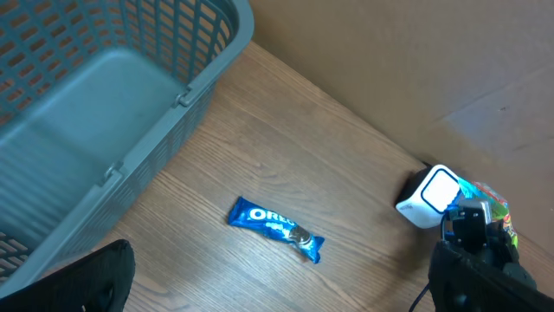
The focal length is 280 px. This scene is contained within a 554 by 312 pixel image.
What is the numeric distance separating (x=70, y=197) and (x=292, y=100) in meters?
0.472

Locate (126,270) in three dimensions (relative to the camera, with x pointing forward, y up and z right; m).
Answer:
(0.091, -0.037, -0.050)

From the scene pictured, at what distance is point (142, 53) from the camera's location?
551 mm

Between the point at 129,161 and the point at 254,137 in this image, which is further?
the point at 254,137

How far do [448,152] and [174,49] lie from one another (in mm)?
630

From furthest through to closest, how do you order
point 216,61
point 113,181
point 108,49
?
point 108,49 > point 216,61 > point 113,181

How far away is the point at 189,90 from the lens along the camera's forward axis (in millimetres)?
291

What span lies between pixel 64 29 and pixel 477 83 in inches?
27.23

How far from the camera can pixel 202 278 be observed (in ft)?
1.610

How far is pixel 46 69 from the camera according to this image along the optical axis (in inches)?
17.69

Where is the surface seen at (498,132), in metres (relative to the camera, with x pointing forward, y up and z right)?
(0.546, 0.050, 0.431)

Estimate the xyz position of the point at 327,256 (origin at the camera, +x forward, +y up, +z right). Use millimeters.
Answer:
(570, -200, 99)

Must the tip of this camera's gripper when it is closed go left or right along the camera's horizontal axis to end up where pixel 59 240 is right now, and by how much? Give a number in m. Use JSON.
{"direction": "left", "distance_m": 0.177}

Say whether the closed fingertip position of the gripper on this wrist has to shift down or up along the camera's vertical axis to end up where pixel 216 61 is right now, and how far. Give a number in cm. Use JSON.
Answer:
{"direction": "up", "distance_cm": 14.0}

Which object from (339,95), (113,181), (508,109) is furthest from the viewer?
(339,95)

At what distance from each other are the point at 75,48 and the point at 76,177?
0.729 ft

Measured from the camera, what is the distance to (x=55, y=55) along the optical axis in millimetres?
444

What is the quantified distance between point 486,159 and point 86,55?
2.756 feet

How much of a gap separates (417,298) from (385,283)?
80 millimetres

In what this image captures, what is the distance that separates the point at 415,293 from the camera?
602 mm

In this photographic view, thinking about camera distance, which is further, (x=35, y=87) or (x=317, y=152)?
(x=317, y=152)

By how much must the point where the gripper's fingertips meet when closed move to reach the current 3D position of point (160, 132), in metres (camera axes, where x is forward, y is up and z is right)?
(0.190, 0.060, -0.119)

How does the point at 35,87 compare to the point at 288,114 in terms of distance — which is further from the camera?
the point at 288,114

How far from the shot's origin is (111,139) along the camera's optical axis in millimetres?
507

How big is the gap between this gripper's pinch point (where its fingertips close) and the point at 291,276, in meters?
0.482

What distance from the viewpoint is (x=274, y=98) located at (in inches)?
25.48

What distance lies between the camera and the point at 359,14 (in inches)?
20.24
